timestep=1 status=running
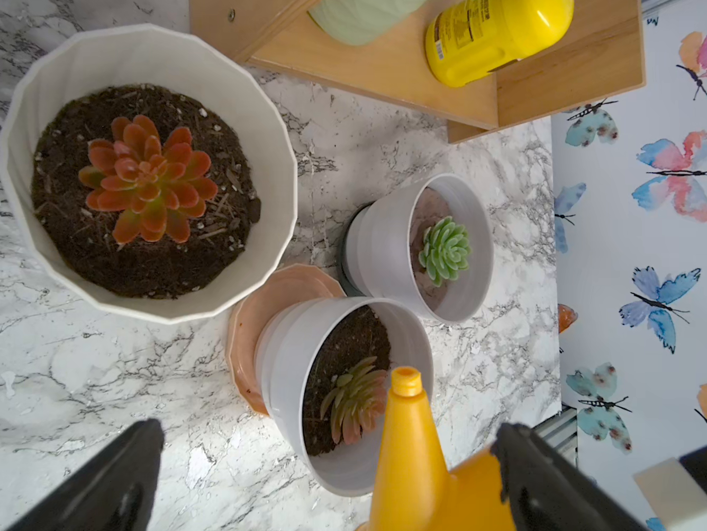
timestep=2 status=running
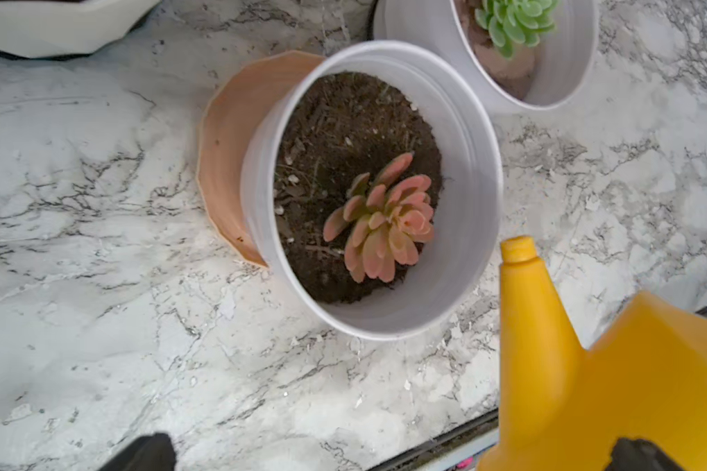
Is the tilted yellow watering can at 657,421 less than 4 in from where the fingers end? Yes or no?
No
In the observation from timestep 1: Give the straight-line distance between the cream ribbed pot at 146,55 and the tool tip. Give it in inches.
My estimate: 7.8 in.
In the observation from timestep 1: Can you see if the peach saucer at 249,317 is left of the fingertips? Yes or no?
Yes
